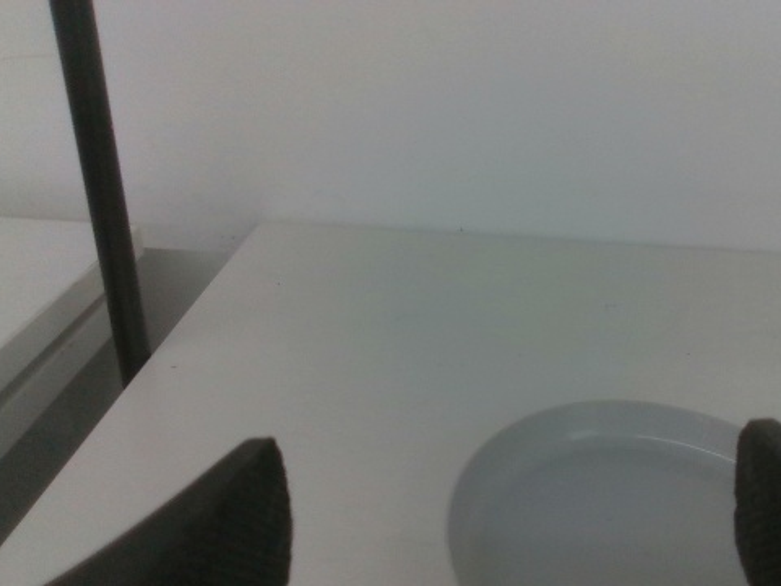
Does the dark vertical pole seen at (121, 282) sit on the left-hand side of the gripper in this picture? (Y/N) Y
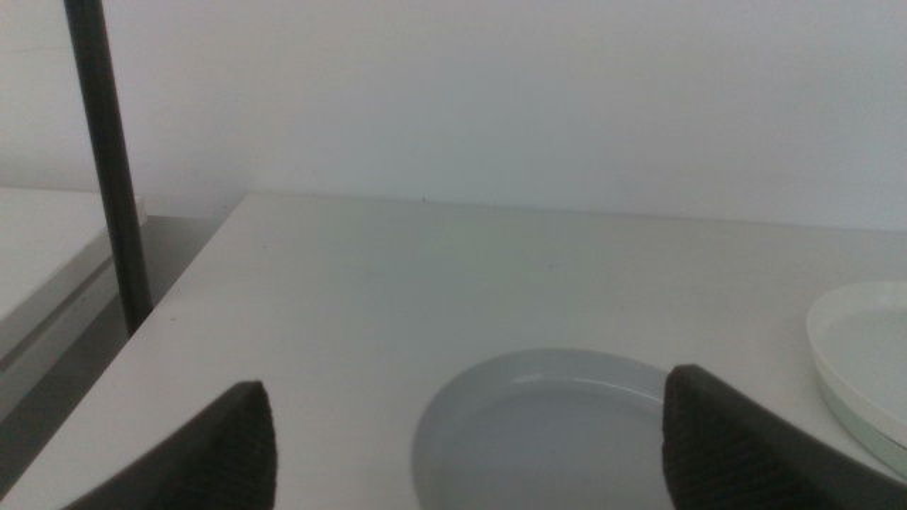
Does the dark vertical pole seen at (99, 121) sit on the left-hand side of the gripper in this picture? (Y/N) Y
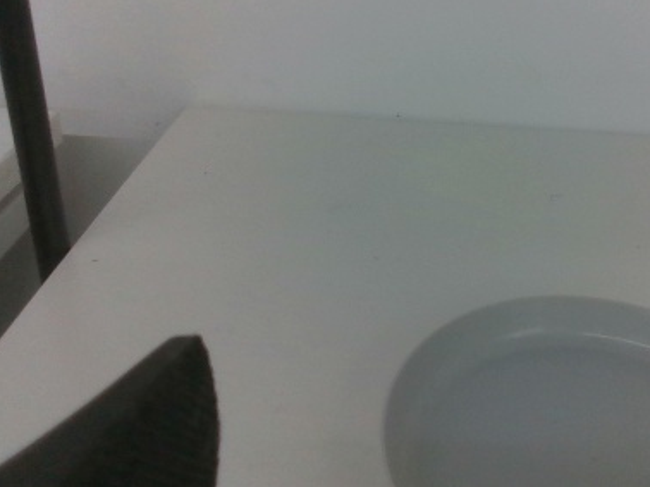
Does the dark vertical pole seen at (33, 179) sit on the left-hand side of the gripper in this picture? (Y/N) Y
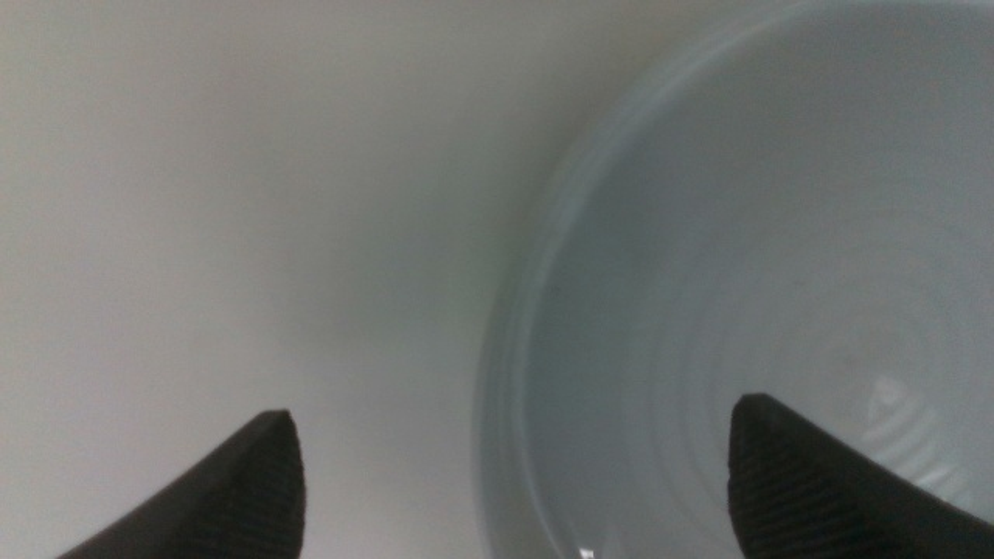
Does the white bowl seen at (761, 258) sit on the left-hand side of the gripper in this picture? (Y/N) N
